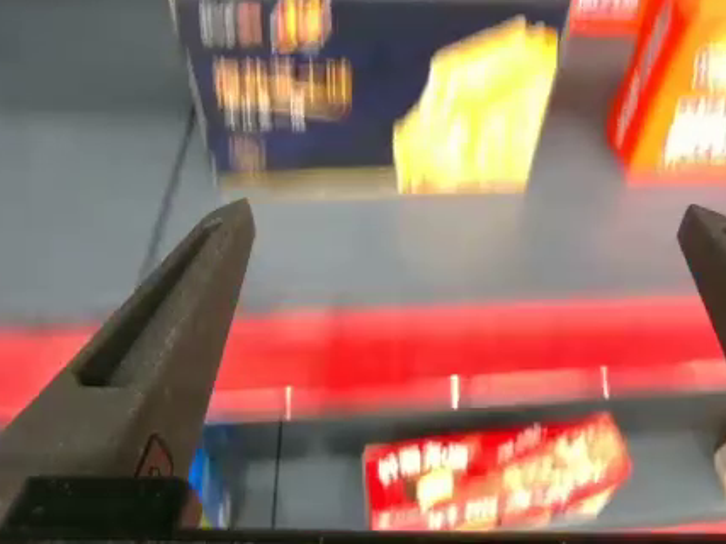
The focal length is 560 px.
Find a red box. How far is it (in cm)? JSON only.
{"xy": [480, 481], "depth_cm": 51.9}
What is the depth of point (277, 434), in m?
0.641
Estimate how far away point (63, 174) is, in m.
0.293
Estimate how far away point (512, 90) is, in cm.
28.3
